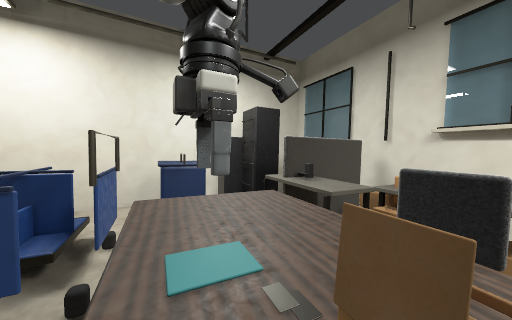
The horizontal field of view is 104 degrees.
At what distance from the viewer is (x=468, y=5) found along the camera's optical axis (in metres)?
2.419

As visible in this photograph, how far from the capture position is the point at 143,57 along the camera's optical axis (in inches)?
145.40

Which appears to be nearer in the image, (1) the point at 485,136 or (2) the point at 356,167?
(1) the point at 485,136

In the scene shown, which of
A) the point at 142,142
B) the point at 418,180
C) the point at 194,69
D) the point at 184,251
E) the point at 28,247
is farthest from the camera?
the point at 142,142

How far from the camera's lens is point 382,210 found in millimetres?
2107

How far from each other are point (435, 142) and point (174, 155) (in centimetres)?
427.2

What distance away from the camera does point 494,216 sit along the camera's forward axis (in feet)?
3.377

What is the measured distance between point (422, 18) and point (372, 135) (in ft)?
5.709

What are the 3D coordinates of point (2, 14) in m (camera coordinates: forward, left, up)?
(2.895, 3.663, 2.102)

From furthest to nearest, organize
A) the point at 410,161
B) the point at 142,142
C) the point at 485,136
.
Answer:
1. the point at 142,142
2. the point at 410,161
3. the point at 485,136

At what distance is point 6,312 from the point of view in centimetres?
132.0

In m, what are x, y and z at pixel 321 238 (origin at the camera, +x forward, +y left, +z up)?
(0.749, -0.245, -0.293)

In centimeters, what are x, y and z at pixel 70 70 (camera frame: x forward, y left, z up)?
(325.6, 301.4, 145.4)

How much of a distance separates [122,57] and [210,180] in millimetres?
2773

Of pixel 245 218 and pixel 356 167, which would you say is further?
pixel 356 167

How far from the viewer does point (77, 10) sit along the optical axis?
10.671 ft

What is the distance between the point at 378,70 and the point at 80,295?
4.523m

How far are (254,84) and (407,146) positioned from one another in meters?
3.270

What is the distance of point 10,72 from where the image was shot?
296.2cm

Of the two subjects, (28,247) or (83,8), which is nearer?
(28,247)

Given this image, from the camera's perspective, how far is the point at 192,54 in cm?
20.3

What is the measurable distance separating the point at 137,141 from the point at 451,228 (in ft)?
14.030

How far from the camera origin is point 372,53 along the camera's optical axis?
3497 millimetres
